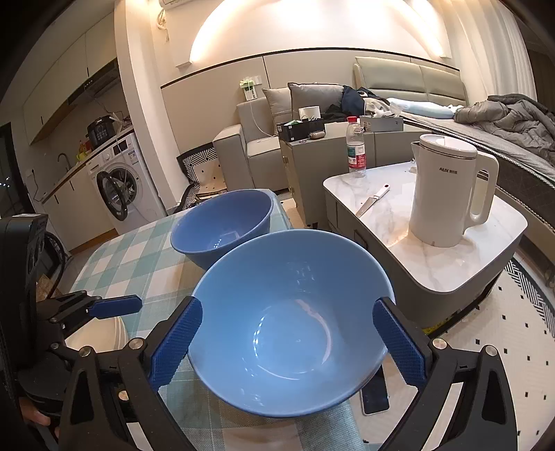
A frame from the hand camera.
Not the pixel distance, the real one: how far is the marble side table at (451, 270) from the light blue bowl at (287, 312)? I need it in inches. about 13.9 inches
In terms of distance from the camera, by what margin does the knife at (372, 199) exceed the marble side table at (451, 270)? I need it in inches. about 9.9 inches
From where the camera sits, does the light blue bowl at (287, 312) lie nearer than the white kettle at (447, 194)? yes
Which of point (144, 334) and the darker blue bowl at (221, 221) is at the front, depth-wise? point (144, 334)
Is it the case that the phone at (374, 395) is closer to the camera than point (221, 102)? yes
